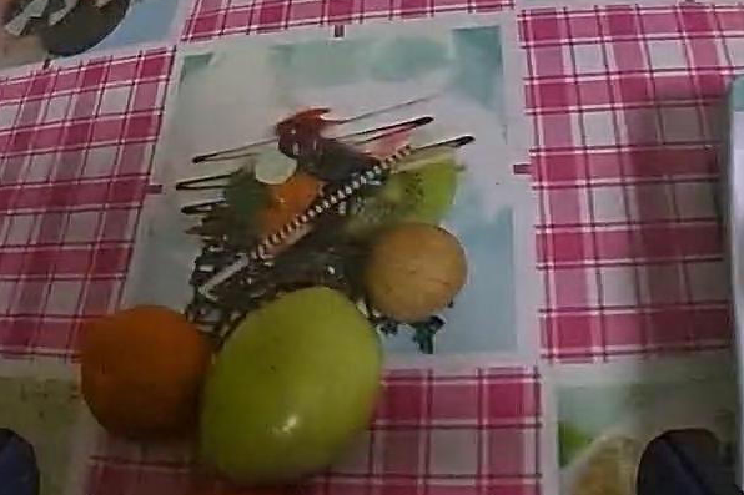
Which would a vertical shutter slit moving right-to-left across the frame expose last, the small tan fruit at pixel 417,268 or the green fruit at pixel 290,382? The green fruit
If the photo were cut along a vertical line running between the small tan fruit at pixel 417,268 and the green fruit at pixel 290,382, which piece would hold the small tan fruit at pixel 417,268, the left or right one? Right
